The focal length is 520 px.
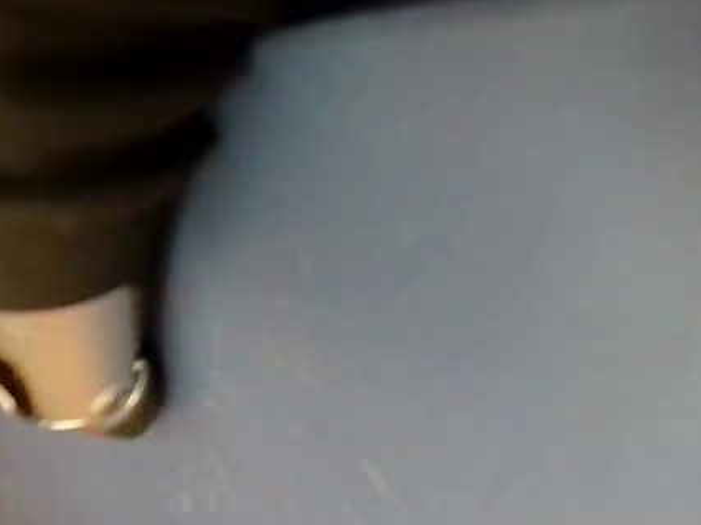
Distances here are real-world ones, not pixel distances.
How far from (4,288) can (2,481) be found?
133mm

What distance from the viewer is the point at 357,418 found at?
69 mm

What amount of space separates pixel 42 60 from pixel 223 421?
0.06 m

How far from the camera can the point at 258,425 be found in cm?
8.2

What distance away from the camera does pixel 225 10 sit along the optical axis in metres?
0.06

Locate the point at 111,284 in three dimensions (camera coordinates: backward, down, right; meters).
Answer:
(-0.082, 0.004, -0.038)

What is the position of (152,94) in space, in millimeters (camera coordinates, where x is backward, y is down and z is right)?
(-64, -20, -24)

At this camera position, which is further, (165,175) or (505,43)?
(165,175)

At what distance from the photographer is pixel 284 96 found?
0.214 ft

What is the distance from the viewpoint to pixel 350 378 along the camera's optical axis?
2.68 inches

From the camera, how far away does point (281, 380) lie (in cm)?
7.6

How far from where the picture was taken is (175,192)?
8.0 centimetres

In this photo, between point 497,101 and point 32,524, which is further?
point 32,524

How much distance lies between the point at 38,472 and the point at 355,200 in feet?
0.46

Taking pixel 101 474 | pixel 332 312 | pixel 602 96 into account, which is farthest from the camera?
pixel 101 474

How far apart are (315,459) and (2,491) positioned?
169 millimetres

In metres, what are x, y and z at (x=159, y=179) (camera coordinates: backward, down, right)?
(-0.071, -0.011, -0.026)

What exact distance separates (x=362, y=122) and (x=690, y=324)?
0.123 feet

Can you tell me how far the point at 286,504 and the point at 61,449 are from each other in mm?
81

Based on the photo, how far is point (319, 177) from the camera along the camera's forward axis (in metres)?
0.06

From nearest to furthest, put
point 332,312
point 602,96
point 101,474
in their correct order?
point 602,96 < point 332,312 < point 101,474

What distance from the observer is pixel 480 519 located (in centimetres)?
6.0

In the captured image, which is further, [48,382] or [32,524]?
[32,524]
